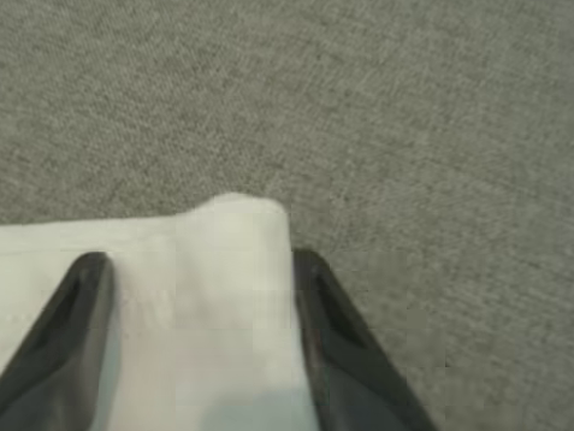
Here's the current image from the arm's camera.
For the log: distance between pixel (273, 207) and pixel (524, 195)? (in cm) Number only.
4.5
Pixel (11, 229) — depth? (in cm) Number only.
9.6
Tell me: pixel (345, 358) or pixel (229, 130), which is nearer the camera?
pixel (345, 358)
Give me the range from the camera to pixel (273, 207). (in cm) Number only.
10.2
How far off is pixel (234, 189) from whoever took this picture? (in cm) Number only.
10.6
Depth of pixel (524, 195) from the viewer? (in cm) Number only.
11.5
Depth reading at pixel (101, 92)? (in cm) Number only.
11.1
